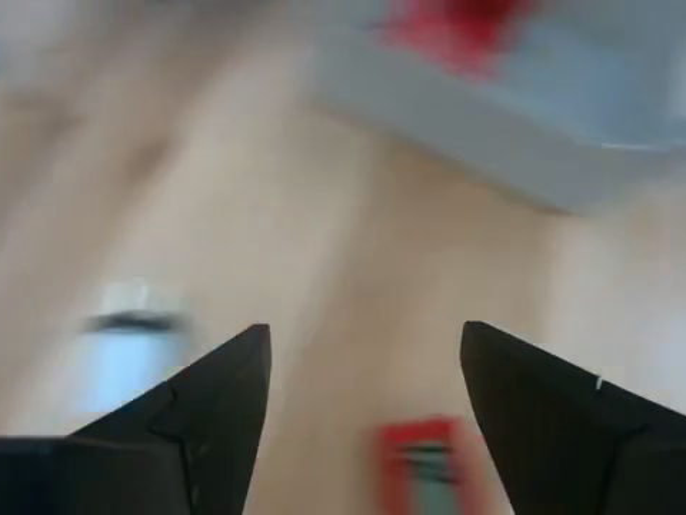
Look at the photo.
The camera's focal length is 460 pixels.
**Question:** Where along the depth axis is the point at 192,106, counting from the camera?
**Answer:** About 22.7 cm

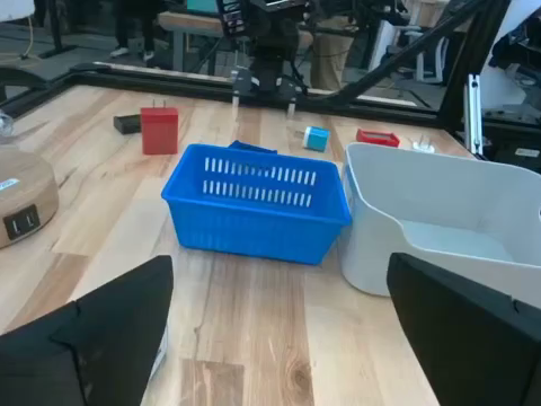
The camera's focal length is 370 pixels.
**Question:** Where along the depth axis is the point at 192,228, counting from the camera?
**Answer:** About 30.4 cm

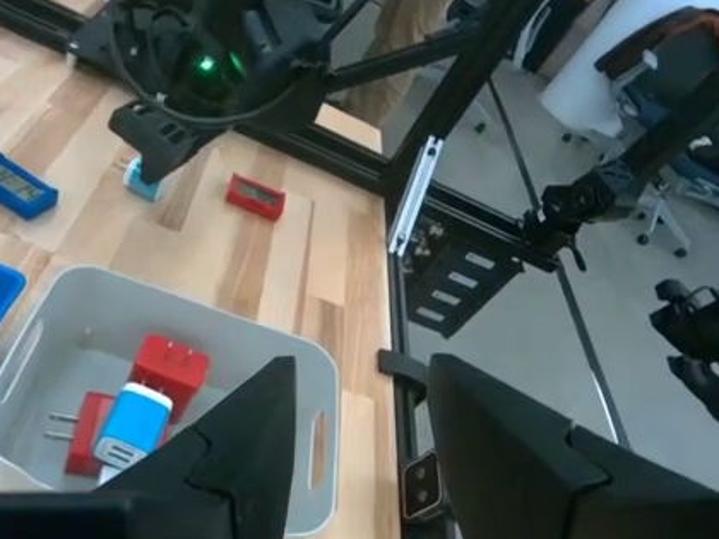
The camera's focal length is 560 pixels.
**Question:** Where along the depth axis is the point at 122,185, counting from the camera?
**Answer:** About 53.1 cm

